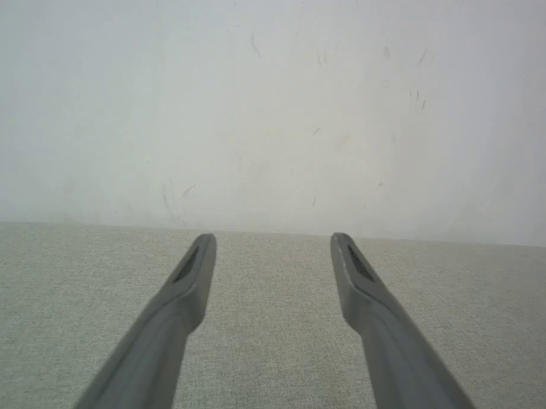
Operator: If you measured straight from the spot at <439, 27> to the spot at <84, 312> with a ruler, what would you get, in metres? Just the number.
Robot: 0.573
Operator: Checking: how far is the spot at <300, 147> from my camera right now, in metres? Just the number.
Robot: 0.492
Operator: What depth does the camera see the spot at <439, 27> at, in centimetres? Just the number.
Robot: 42.9
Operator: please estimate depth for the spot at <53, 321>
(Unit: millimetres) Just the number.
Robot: 221
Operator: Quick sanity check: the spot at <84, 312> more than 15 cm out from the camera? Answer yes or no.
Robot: yes
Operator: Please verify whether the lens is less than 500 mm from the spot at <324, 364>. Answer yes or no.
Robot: yes
